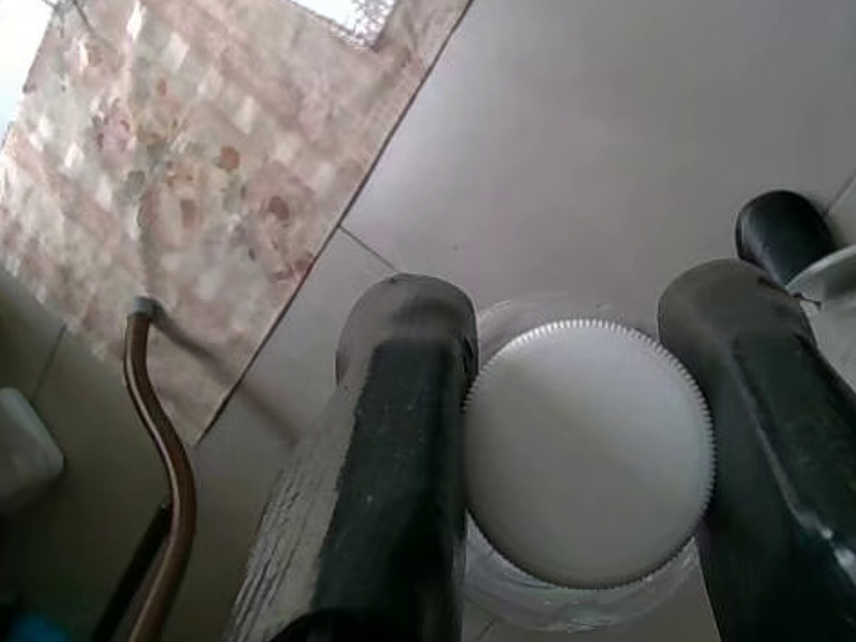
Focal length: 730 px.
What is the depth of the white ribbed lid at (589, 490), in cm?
7.4
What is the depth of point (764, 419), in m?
0.065
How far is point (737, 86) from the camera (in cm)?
58.3
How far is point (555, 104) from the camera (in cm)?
62.9
